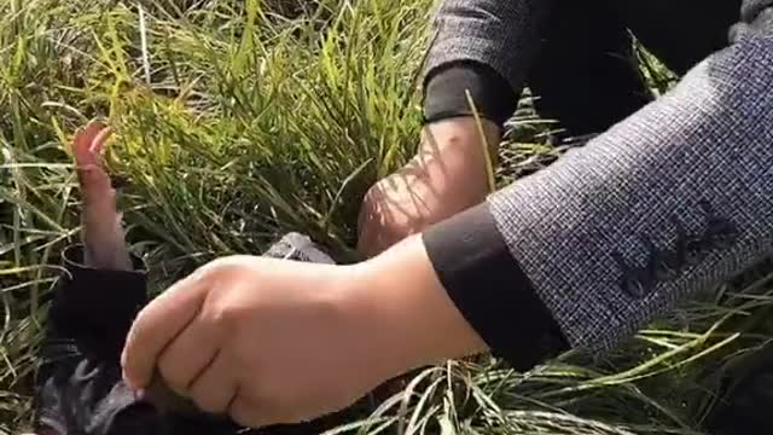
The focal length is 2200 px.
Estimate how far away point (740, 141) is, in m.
1.220
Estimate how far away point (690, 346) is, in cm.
161.3
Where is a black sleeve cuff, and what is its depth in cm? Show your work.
Location: (493, 289)
Opposite edges: (446, 220), (542, 361)
Span in the image = √((542 − 446)² + (361 − 220)²) = 171 px
Actual span ≈ 9.5 cm
Distance from the camera = focal length × actual span ÷ span in the image = 2200 × 9.5 ÷ 171 = 122.2 cm
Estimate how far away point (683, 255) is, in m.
1.222
